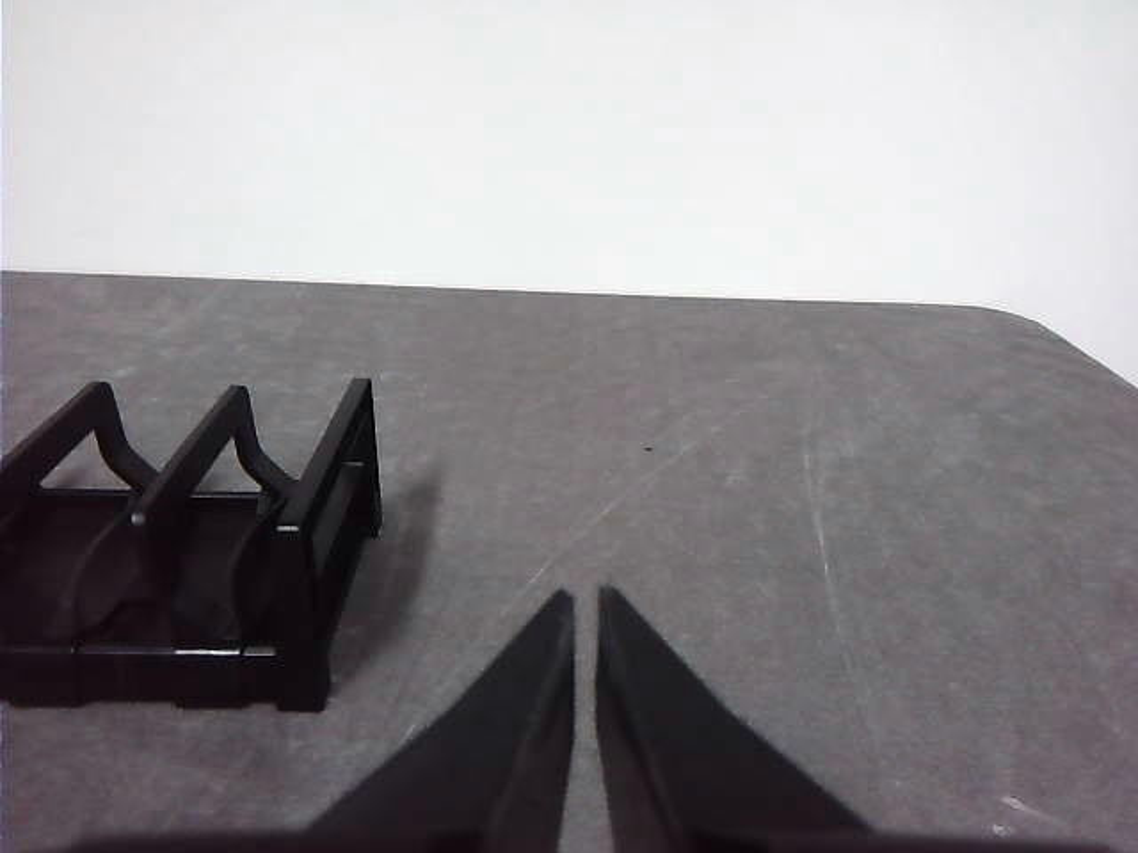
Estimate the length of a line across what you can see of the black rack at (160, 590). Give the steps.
Actual span ≈ 9.6 cm
Edges: (191, 434), (191, 704)
Span in pixels = 704 - 434 = 270 px
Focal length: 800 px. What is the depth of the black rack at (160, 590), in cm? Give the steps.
Depth = focal length * actual span / span in pixels = 800 * 9.6 / 270 = 28.4 cm
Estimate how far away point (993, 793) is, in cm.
26.9
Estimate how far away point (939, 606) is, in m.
0.35
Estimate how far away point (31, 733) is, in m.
0.27
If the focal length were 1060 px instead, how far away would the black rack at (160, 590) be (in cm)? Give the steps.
Depth = focal length * actual span / span in pixels = 1060 * 9.6 / 270 = 37.7 cm
